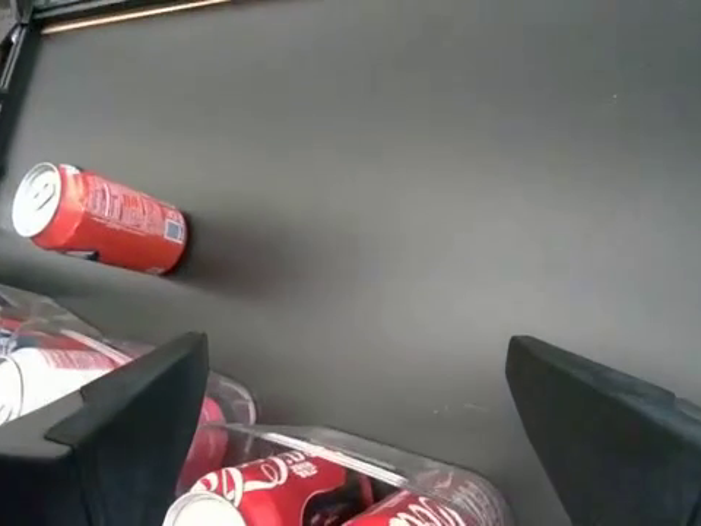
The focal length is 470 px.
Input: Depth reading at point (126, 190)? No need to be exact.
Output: 36cm
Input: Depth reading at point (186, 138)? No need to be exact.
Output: 44cm
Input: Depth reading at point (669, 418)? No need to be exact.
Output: 7cm
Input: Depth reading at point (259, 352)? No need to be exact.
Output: 36cm
